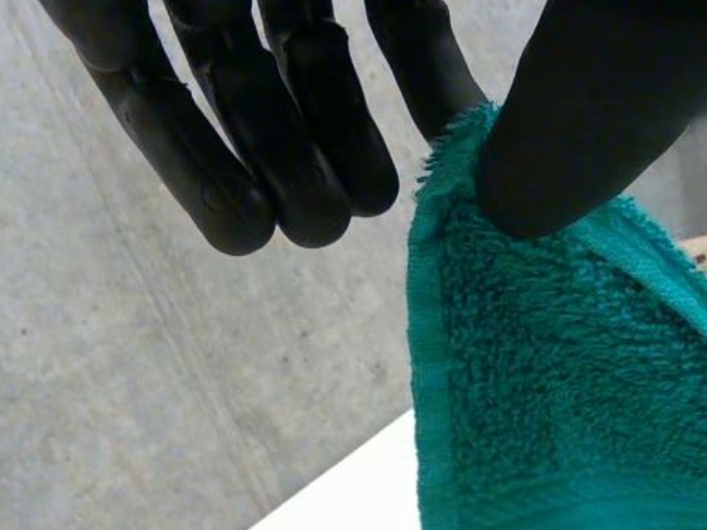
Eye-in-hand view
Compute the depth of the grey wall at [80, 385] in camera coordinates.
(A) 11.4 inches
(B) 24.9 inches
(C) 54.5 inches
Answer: B
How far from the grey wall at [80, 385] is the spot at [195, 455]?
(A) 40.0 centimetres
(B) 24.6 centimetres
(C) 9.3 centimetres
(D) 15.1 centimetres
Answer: D
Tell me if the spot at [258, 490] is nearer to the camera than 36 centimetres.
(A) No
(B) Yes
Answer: A
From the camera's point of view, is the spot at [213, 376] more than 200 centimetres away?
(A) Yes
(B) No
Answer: B
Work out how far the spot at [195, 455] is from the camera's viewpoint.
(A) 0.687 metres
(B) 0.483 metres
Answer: A
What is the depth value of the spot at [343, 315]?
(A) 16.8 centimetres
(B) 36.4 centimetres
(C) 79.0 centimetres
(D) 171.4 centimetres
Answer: C
